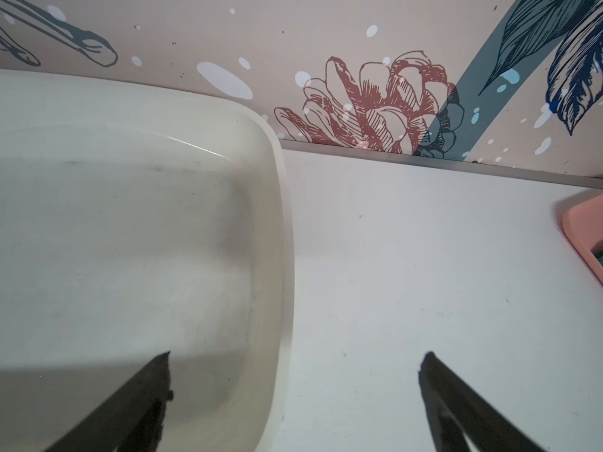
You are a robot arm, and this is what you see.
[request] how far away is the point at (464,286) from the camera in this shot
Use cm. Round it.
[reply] 29 centimeters.
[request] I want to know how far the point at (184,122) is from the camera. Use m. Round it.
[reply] 0.25 meters.
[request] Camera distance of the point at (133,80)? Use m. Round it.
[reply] 0.29 meters.
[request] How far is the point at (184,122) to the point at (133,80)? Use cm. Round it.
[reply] 11 centimeters.
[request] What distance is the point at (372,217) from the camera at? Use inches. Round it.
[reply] 12 inches.
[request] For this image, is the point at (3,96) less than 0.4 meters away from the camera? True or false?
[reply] True.
